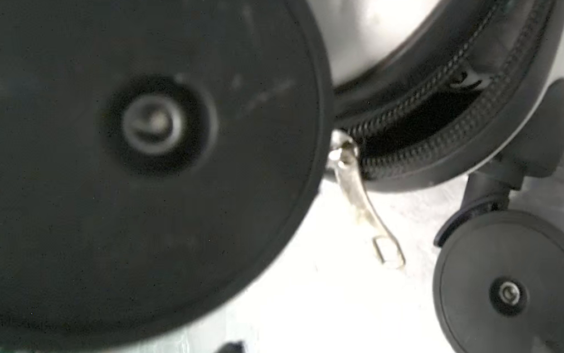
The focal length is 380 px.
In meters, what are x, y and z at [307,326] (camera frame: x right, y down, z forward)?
(0.020, 0.093, 0.262)

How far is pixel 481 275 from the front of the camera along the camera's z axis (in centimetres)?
12.8

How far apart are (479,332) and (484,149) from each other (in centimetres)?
6.7

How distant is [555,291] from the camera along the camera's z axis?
0.112 metres

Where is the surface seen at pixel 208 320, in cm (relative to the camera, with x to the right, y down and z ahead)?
(-5.6, 11.4, 36.0)

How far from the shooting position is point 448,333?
13.5cm

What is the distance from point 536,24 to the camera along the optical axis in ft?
0.275

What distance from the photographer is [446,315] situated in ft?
0.446

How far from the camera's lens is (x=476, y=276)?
129 millimetres

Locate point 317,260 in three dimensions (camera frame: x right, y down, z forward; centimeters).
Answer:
(2.7, 5.4, 26.8)

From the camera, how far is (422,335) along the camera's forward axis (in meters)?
0.192

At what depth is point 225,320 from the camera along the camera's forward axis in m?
0.339

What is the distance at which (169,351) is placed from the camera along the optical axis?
401 mm

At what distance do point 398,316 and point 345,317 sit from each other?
4.1cm
